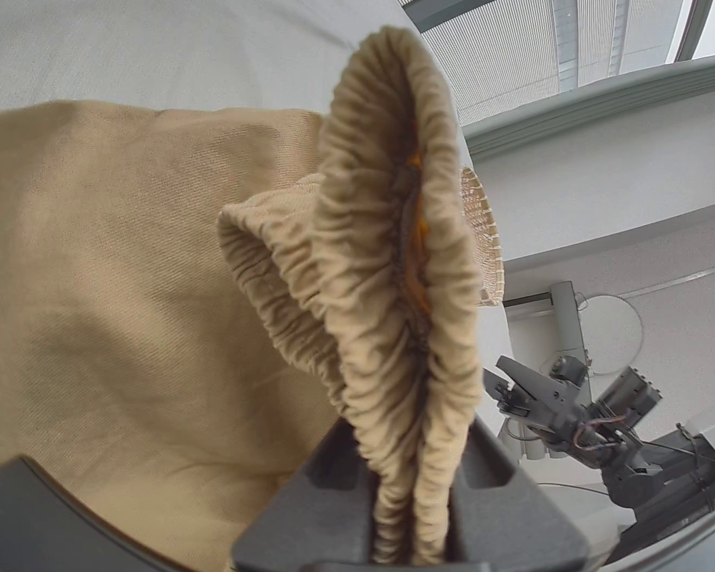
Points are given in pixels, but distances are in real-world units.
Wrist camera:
Prompt: What is the Euclidean distance between the spot at 245,36 and the spot at 531,19? A rough figure will do.
Response: 1.4 metres

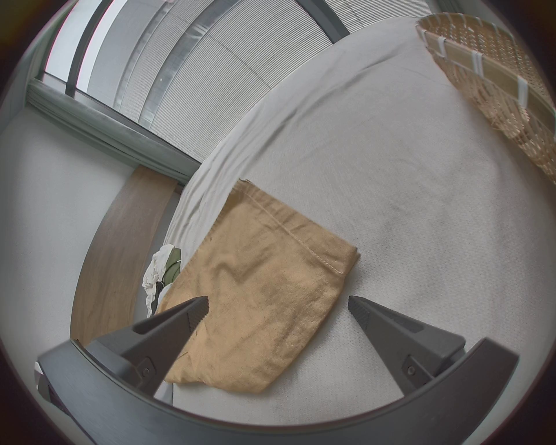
Prompt: What is the Euclidean distance between the spot at 259,215 and the spot at 242,99? A rough figure will do.
Response: 1.0 metres

